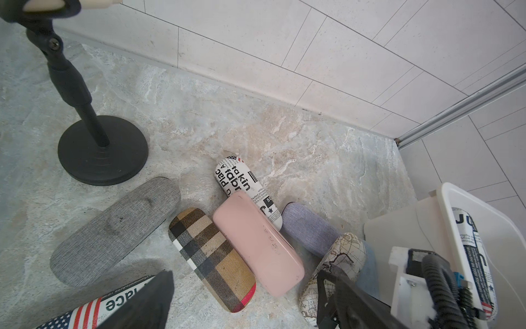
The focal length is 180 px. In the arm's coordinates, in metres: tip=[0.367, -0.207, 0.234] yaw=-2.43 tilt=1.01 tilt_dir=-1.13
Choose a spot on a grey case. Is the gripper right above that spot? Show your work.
Grey case: pixel (114, 230)
Spot straight below the gripper: (201, 276)
Offset right in the image ~ -0.116 m
Offset up in the image ~ 0.048 m
Image right, in the arm's axes = (cos(yaw), sin(yaw)) = (cos(-2.43), sin(-2.43)) = (-0.757, -0.653)
Image up, in the arm's axes = (-sin(yaw), cos(yaw)) = (0.653, -0.757)
Move = offset right * image right + offset up * image up = -0.116 * (-0.757, -0.653) + 0.048 * (0.653, -0.757) = (0.119, 0.039) m
Target = tip + move = (0.367, -0.207) + (0.119, 0.039) = (0.486, -0.168) m
Length of the move = sqrt(0.119**2 + 0.039**2) = 0.125 m
Lined up (within 0.02 m)? 0.125 >= 0.02, so no
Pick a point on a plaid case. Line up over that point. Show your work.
Plaid case: pixel (210, 256)
Spot straight below the gripper: (201, 276)
Offset right in the image ~ 0.008 m
Offset up in the image ~ 0.023 m
Image right, in the arm's axes = (cos(yaw), sin(yaw)) = (cos(-2.43), sin(-2.43)) = (-0.757, -0.653)
Image up, in the arm's axes = (-sin(yaw), cos(yaw)) = (0.653, -0.757)
Move = offset right * image right + offset up * image up = 0.008 * (-0.757, -0.653) + 0.023 * (0.653, -0.757) = (0.009, -0.023) m
Target = tip + move = (0.367, -0.207) + (0.009, -0.023) = (0.376, -0.230) m
Length of the move = sqrt(0.009**2 + (-0.023)**2) = 0.025 m
Lined up to begin with (within 0.02 m)? 0.025 >= 0.02, so no
